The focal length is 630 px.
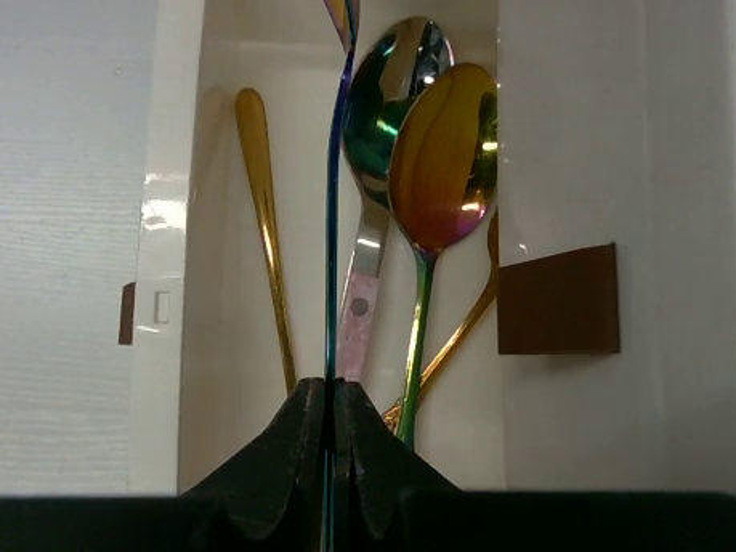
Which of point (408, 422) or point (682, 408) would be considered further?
point (408, 422)

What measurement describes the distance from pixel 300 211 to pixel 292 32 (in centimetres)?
6.9

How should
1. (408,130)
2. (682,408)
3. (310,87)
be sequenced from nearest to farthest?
(682,408), (408,130), (310,87)

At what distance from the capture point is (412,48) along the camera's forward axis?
0.227 meters

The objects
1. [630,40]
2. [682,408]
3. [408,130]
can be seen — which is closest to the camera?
[682,408]

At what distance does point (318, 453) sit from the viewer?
0.096 metres

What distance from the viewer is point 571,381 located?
0.137 metres

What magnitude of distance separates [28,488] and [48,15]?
0.796ft

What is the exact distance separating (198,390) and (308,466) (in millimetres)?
108

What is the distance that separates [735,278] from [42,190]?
0.314 m

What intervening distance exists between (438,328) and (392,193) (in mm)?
54

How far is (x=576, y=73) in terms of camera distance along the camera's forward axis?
0.140 metres

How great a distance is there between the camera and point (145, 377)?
169 millimetres

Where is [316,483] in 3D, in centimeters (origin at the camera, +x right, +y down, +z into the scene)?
(-0.7, 3.0, 8.9)

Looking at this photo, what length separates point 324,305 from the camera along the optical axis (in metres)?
0.238

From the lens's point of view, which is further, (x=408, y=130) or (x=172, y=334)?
(x=408, y=130)

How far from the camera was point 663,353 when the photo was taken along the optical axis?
10.2cm

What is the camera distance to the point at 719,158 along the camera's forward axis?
3.56 inches

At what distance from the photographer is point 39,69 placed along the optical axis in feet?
1.052

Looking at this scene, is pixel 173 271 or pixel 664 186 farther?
pixel 173 271

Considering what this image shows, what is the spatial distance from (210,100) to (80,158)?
0.500 feet

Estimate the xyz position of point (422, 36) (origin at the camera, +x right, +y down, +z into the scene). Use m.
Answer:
(0.019, -0.084, 0.228)

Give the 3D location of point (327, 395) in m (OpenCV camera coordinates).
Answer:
(-0.008, 0.025, 0.129)
